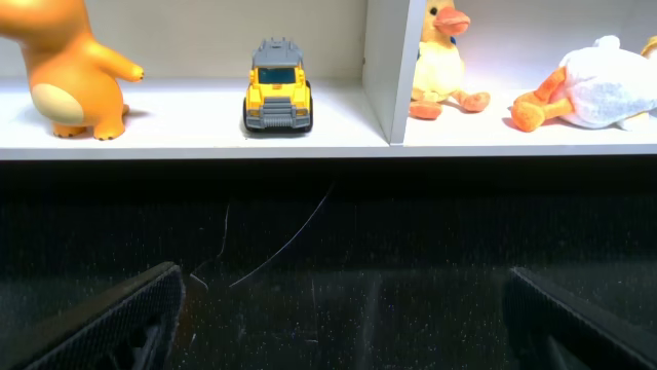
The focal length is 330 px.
If a vertical line is drawn on the image halfway between the yellow plush duck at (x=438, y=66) and the yellow truck, is the yellow truck to its right or left? left
Which image half, right or left, should the arm drop a lid in so it shares a side with the yellow plush duck? right
